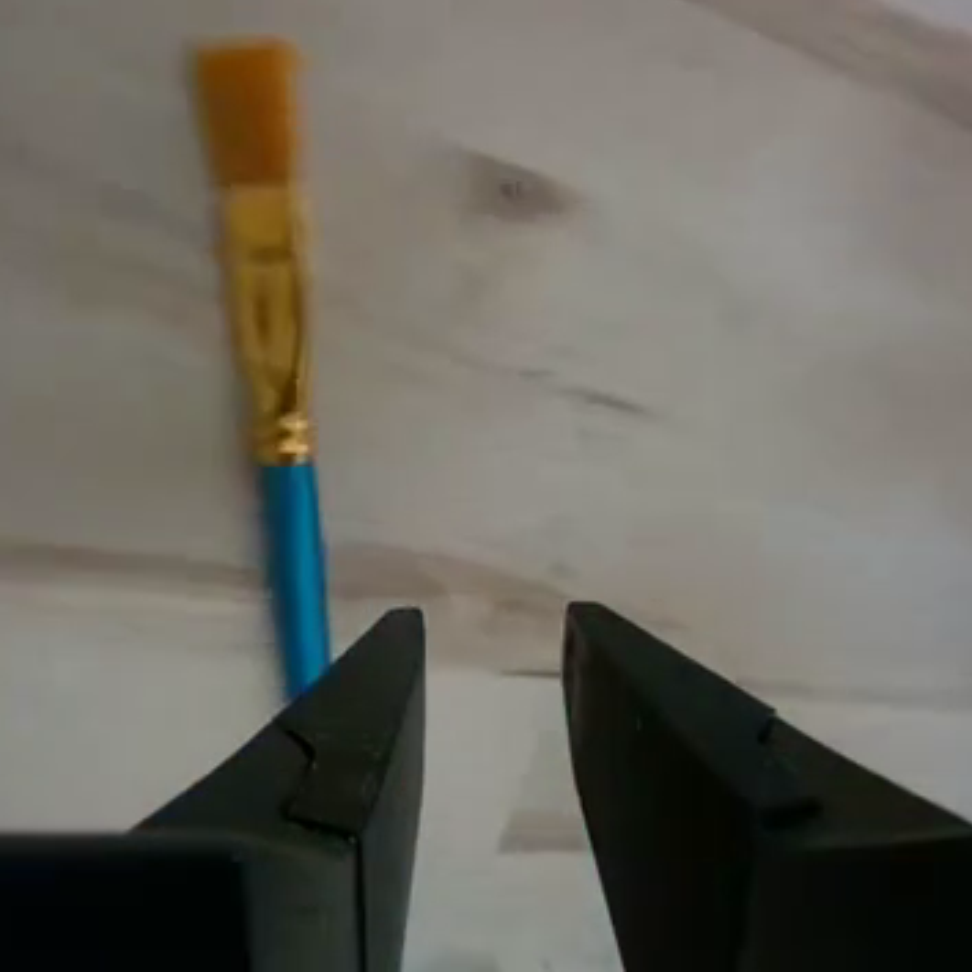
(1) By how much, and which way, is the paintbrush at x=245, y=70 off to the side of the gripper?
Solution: 33 mm left or so.
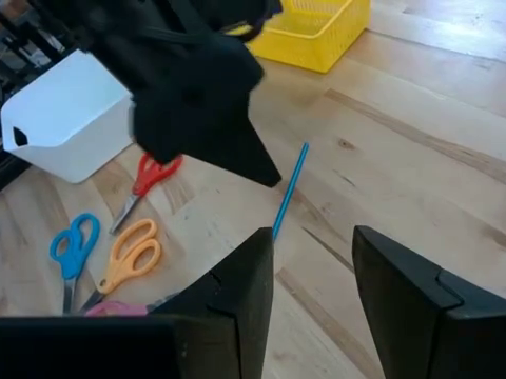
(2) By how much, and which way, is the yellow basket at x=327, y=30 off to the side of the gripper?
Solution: 28 mm right or so.
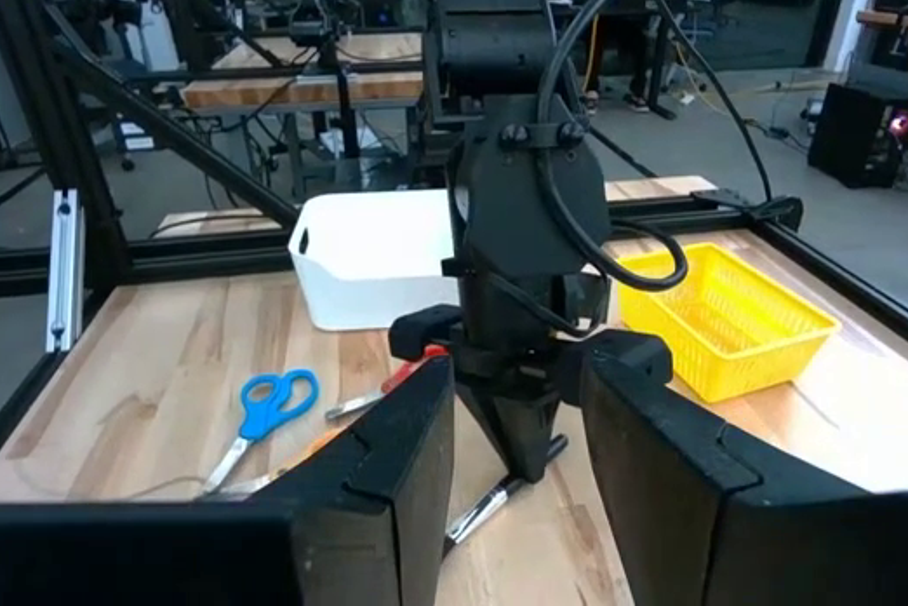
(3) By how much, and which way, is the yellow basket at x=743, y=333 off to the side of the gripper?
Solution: 221 mm right or so.
